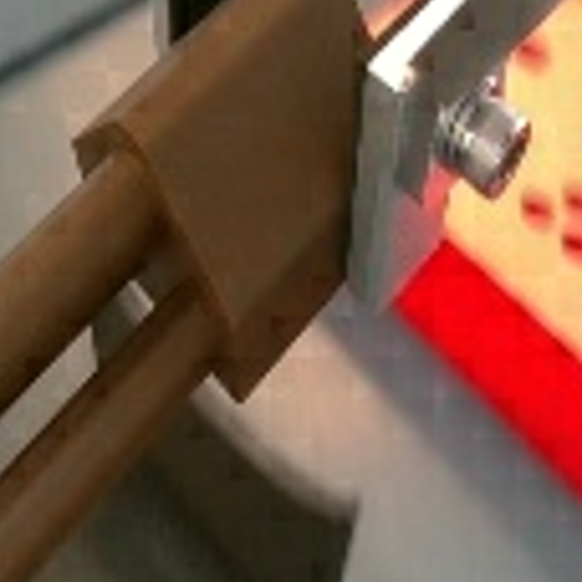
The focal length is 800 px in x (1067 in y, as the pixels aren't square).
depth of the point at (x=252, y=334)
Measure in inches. 5.0 in
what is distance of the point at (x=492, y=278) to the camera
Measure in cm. 31.7 cm
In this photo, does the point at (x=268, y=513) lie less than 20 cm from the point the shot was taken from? no
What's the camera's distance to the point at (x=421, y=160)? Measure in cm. 12.0 cm
